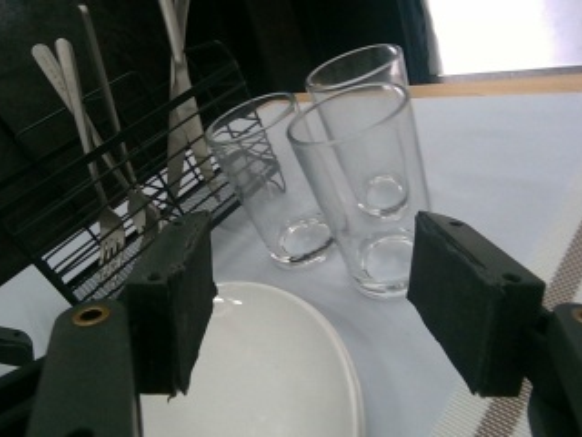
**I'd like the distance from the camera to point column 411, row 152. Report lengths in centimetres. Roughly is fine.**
Its depth is about 19 centimeters.

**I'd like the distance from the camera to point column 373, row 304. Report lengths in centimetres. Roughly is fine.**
Its depth is about 24 centimeters.

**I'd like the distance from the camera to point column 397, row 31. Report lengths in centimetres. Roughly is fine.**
Its depth is about 131 centimeters.

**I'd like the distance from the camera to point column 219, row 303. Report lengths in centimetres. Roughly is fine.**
Its depth is about 26 centimeters.

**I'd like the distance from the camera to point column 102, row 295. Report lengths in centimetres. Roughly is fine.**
Its depth is about 31 centimeters.

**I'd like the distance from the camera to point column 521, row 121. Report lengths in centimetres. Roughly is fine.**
Its depth is about 33 centimeters.

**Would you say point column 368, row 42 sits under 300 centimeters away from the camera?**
yes

